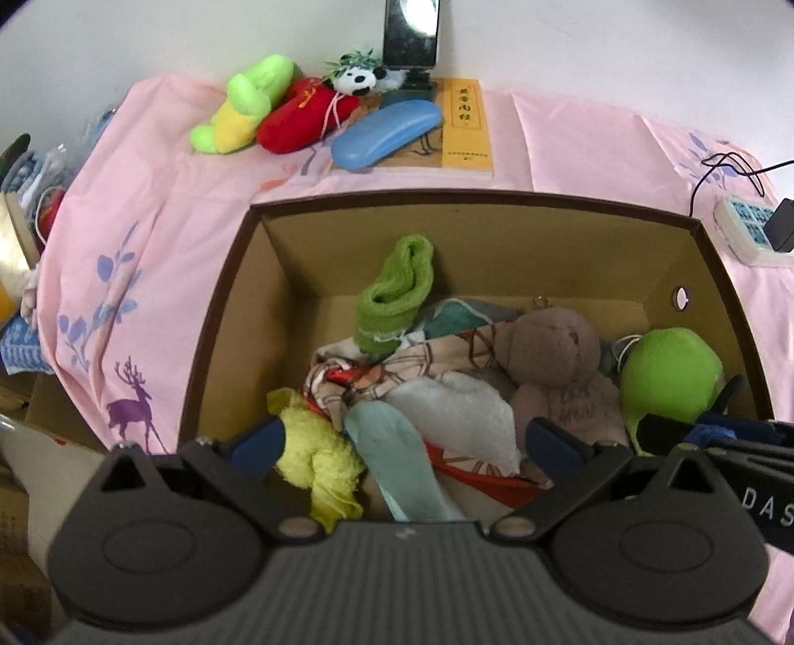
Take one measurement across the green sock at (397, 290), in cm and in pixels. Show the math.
Physical size ≈ 9.1 cm
Edges: (359, 349), (430, 241)
Apparent size = sqrt((430 - 359)^2 + (349 - 241)^2) = 129 px
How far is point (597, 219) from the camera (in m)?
0.21
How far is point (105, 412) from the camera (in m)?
0.29
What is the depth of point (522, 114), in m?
0.43
